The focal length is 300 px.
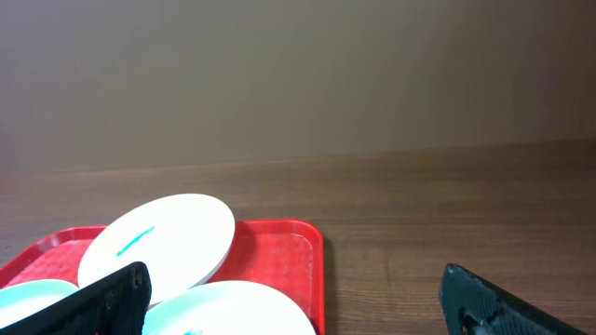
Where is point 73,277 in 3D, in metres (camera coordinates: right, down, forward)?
(-0.275, 0.138, 0.370)

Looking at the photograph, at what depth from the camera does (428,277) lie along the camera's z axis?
316 millimetres

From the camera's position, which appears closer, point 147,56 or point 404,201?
point 404,201

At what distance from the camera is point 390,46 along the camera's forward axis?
518 mm

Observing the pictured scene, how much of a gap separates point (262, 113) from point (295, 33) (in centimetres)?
15.9

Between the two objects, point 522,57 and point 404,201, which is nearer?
point 404,201

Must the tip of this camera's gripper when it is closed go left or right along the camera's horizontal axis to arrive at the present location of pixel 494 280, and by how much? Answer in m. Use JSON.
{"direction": "right", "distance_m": 0.202}

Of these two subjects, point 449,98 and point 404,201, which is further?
point 449,98

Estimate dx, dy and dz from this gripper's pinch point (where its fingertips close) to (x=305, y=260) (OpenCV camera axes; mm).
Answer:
(13, 76, 264)

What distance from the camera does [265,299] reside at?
291mm

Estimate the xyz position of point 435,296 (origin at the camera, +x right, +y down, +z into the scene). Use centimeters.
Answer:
(13.8, 12.8, 29.4)

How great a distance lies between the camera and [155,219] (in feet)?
1.411

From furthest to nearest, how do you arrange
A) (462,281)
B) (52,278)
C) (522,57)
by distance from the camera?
1. (522,57)
2. (52,278)
3. (462,281)

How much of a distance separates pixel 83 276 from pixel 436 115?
59.5 cm

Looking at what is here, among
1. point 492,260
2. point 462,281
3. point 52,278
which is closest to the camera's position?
point 462,281

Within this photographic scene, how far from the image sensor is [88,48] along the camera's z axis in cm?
55.9

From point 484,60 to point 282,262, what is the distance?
1.575ft

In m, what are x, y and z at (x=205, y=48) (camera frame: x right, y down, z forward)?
(-0.162, -0.213, 0.544)

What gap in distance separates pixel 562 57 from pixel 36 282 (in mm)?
824

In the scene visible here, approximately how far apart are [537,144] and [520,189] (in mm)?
191

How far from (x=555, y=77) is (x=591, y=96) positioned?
0.078 m

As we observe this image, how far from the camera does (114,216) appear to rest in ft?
1.632

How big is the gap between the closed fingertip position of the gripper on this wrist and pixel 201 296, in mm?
247

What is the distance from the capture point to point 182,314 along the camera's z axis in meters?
0.293

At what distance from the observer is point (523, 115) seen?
553mm

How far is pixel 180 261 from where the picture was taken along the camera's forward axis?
1.222 feet

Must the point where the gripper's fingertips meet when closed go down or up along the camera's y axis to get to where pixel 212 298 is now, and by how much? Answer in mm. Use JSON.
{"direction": "down", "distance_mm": 98}
